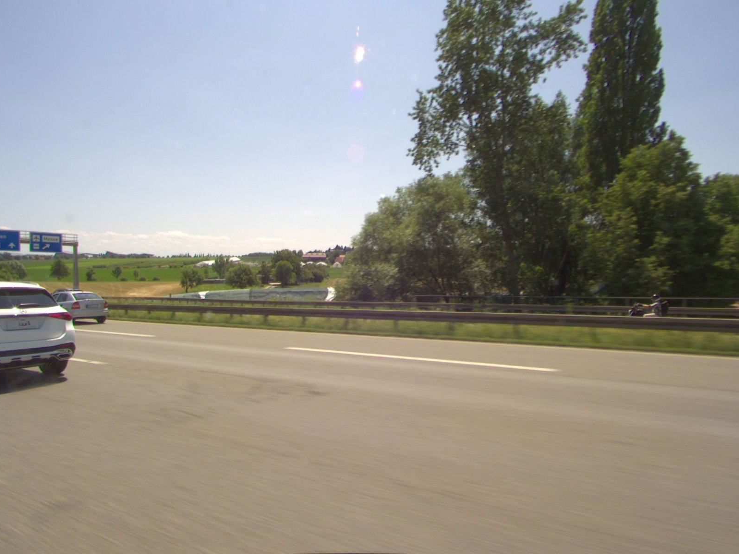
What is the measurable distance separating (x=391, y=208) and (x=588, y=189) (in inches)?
677

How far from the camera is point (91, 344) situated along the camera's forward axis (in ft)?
21.5

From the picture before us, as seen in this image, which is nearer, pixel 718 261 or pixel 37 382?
pixel 37 382

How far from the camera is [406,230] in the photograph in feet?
131

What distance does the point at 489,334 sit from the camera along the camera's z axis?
13.7 meters

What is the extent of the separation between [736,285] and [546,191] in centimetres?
1873

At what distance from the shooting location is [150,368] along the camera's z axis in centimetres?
857

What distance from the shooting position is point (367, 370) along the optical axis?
8.44 meters

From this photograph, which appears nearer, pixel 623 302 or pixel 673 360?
pixel 673 360

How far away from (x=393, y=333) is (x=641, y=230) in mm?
23872

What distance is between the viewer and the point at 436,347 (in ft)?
40.0

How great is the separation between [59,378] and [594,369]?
9.77 meters

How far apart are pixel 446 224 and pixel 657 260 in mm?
14553

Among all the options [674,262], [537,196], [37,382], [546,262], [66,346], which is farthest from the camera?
[546,262]

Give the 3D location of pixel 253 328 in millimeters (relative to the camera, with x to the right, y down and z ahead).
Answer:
(-4559, 1929, 17629)

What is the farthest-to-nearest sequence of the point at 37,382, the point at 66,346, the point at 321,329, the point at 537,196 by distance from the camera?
the point at 537,196
the point at 321,329
the point at 37,382
the point at 66,346

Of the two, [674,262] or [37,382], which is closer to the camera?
[37,382]

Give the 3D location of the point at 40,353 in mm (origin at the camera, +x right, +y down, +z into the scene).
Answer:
(-4441, 991, 5913)

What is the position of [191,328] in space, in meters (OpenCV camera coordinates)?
(-7.06, 1.97, 17.68)

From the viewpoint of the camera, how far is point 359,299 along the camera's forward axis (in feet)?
118

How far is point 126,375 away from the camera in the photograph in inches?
311

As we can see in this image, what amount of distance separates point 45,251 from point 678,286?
225ft

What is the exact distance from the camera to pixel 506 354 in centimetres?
1080
